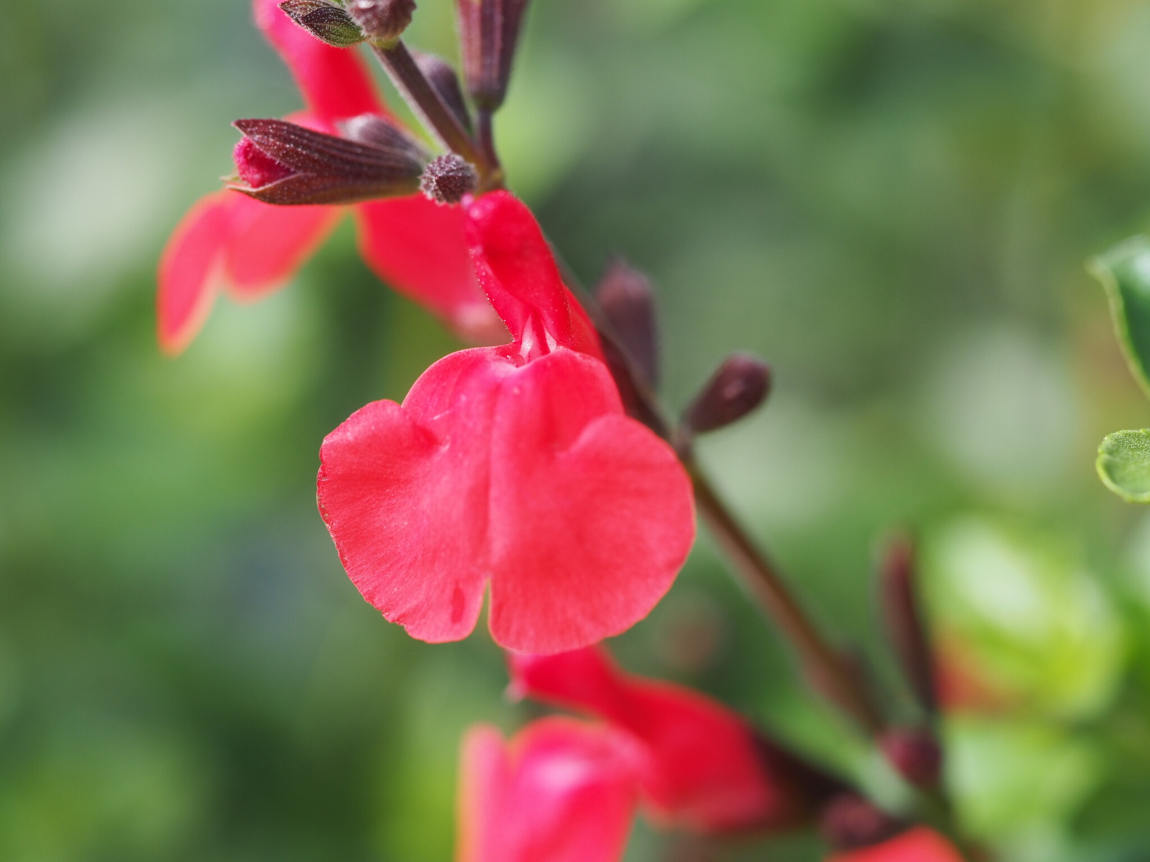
Edge to edge, how wide is the red salvia flower at (509, 475)? Measure in meters. Approximately 0.019 m.
Find the distance between the red salvia flower at (509, 475) and the camera. Measure in meters. Approximately 0.095 m.
